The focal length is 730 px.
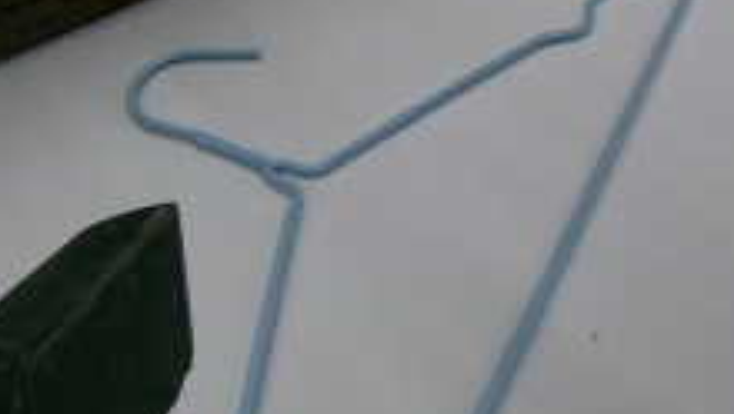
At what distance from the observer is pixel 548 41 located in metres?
0.321

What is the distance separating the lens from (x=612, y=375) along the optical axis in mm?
225

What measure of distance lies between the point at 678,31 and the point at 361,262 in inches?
7.31

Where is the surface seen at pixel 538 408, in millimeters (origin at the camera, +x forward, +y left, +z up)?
(221, -53, -62)

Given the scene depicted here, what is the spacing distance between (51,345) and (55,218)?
23.2 centimetres

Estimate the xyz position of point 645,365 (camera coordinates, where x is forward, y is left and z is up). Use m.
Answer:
(0.226, -0.089, -0.051)

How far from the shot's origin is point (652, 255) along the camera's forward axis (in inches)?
9.87

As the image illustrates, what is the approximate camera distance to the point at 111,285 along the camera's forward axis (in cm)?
7.9

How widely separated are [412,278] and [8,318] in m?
0.189

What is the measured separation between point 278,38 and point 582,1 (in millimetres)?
145

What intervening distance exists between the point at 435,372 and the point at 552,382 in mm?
37

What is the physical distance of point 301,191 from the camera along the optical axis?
28.0 centimetres

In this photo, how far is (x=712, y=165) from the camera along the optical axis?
27.2 cm

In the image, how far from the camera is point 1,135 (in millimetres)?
311

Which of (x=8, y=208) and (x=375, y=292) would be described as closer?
(x=375, y=292)

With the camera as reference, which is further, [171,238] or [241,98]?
[241,98]

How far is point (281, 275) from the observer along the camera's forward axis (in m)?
0.258

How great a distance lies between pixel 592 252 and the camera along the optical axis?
0.254m

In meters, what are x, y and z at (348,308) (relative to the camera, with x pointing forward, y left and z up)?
(0.248, 0.006, -0.034)

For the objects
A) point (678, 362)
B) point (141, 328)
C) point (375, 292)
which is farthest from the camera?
point (375, 292)

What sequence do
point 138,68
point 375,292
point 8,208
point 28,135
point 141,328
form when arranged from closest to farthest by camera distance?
point 141,328
point 375,292
point 8,208
point 28,135
point 138,68

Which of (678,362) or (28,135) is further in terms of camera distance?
(28,135)

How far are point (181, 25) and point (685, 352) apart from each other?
261mm
